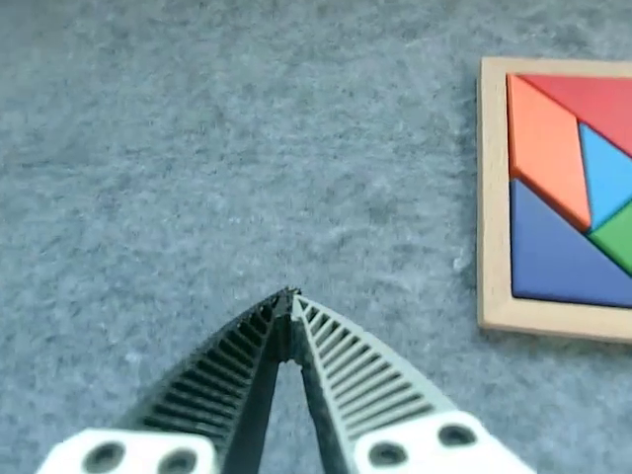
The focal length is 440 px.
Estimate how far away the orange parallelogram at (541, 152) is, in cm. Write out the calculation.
Physical span ~ 2.6 cm
Edge pixels: (509, 157), (580, 148)
Span in pixels = sqrt((580 - 509)**2 + (157 - 148)**2) = 72 px
Distance from the camera = focal length * physical span / span in pixels = 440 * 2.6 / 72 = 15.9 cm
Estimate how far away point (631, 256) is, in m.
0.153
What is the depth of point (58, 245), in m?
0.184
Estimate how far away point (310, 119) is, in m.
0.199
